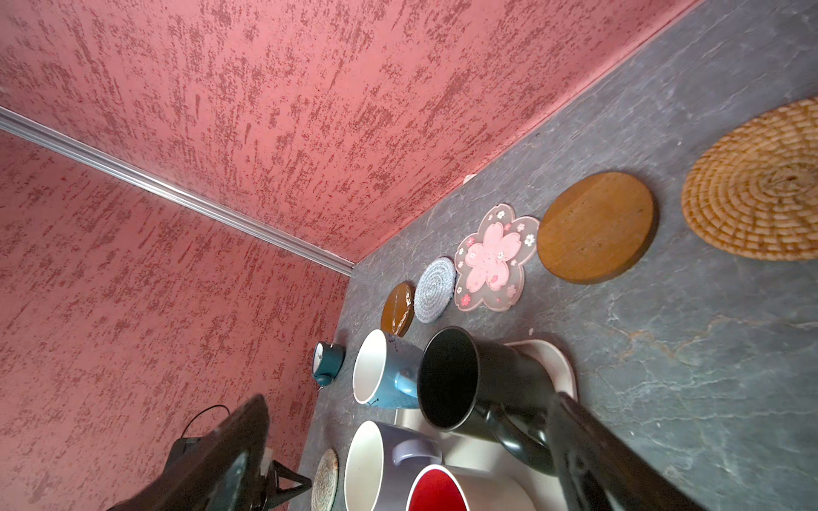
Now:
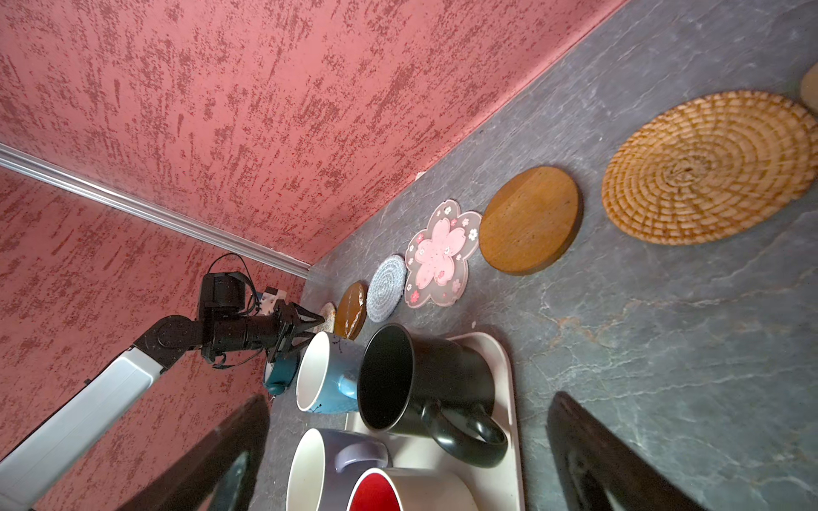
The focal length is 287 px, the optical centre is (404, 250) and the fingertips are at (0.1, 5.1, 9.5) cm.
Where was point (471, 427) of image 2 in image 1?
[534, 434]
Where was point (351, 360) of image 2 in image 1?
[406, 359]
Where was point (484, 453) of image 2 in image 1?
[548, 461]
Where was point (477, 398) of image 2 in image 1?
[536, 405]
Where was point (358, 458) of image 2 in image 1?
[414, 454]
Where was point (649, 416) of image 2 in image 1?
[741, 441]
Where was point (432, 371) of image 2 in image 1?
[494, 375]
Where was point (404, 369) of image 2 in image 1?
[463, 372]
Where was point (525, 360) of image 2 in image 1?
[590, 371]
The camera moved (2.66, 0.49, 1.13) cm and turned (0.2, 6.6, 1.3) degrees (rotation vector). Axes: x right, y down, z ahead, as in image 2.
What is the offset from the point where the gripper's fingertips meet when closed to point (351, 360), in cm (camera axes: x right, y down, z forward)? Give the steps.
In image 1: (406, 359)
Lens distortion: small
Without the rotation = (406, 359) rotated by (-0.2, -6.6, -1.3) degrees = (375, 361)
Disparity in x = 375 − 351 = 24 px
Pixels from centre = 375 − 404 = -29 px
Depth = (focal length × move right − pixels from centre × move ahead) / disparity = (287 × 2.66 − (-29) × 1.13) / 24 = (763.42 − (-32.77)) / 24 = 796.19 / 24 = 33.2 cm
Right of the camera ≈ -6.1 cm
Down from the camera ≈ 11.9 cm
Offset = (right, down, depth) − fingertips = (-6.1, 11.9, 33.2) − (0.1, 5.1, 9.5) = (-6.2, 6.8, 23.7) cm
Between the fingers? no
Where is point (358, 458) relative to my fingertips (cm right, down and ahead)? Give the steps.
In image 1: (414, 454)
Lens distortion: small
Without the rotation = (414, 454) rotated by (-0.2, -6.6, -1.3) degrees = (386, 456)
Disparity in x = 386 − 358 = 28 px
Pixels from centre = 386 − 404 = -18 px
Depth = (focal length × move right − pixels from centre × move ahead) / disparity = (287 × 2.66 − (-18) × 1.13) / 28 = (763.42 − (-20.34)) / 28 = 783.76 / 28 = 28.0 cm
Right of the camera ≈ -4.4 cm
Down from the camera ≈ 19.0 cm
Offset = (right, down, depth) − fingertips = (-4.4, 19.0, 28.0) − (0.1, 5.1, 9.5) = (-4.5, 13.9, 18.5) cm
Between the fingers? no
